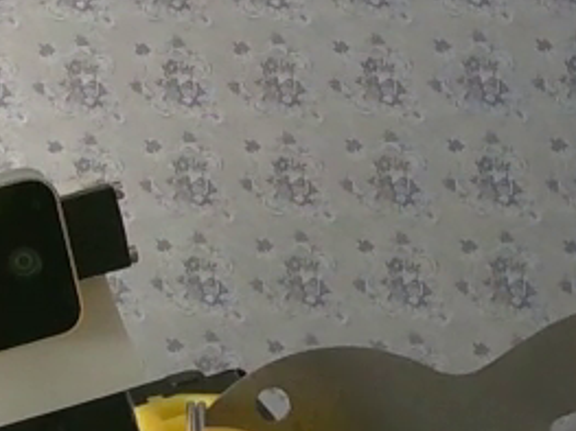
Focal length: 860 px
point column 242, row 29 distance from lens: 75 cm
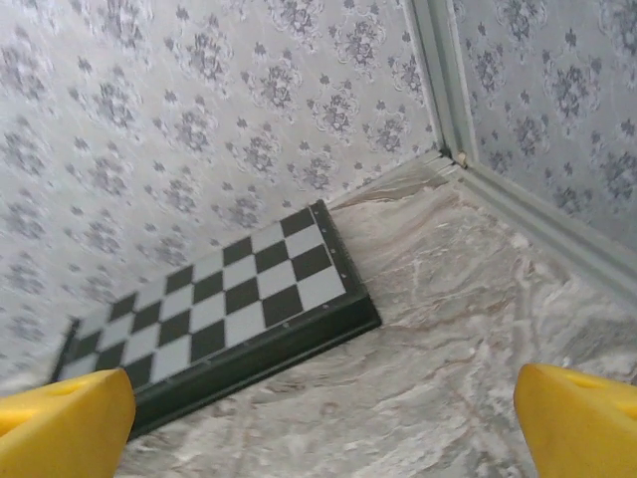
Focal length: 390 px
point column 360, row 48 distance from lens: 48 cm
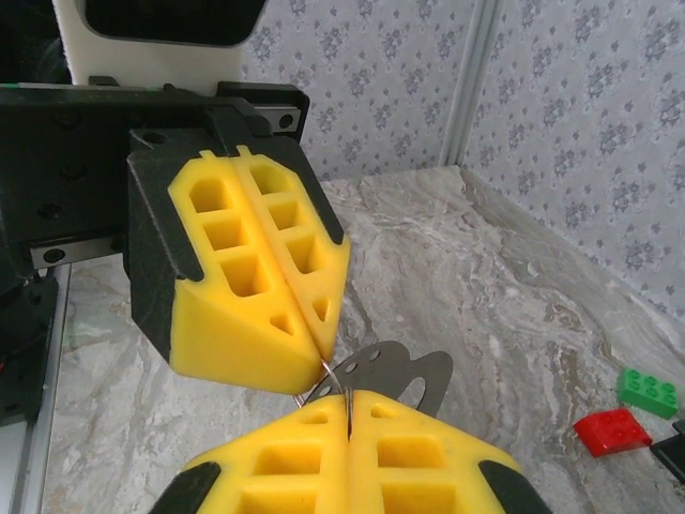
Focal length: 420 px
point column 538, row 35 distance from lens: 69 cm
